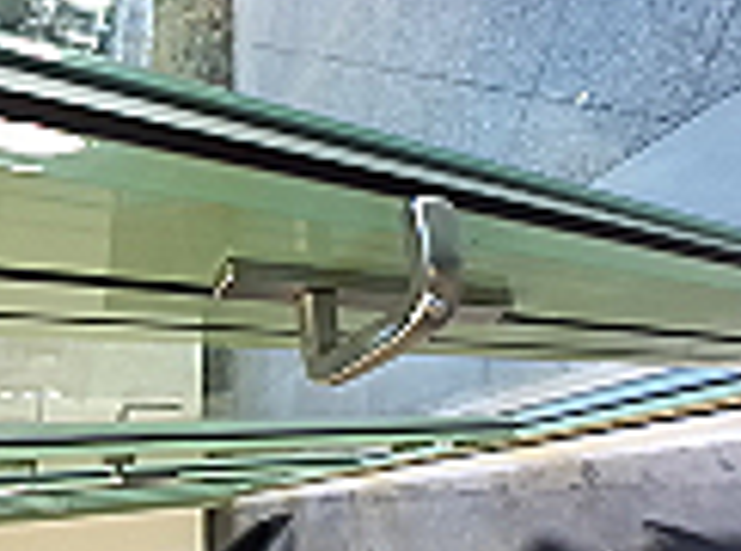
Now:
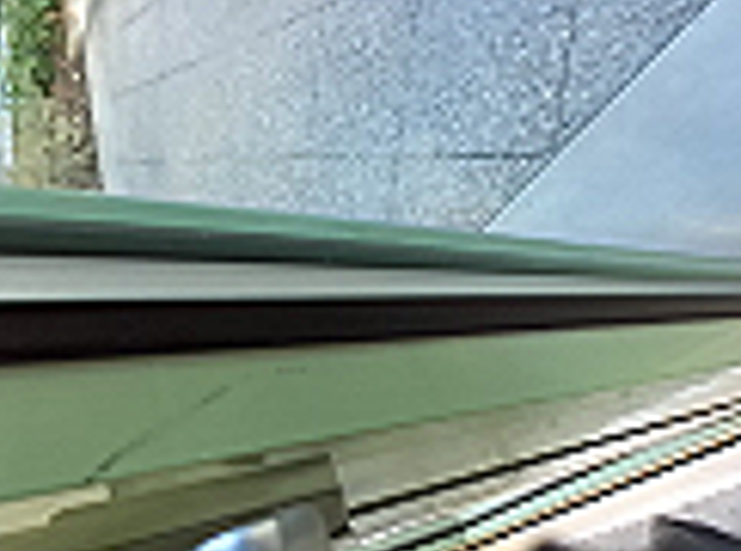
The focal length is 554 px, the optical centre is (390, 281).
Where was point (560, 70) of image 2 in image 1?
[713, 40]
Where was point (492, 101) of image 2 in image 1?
[640, 57]
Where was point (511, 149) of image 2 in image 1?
[645, 108]
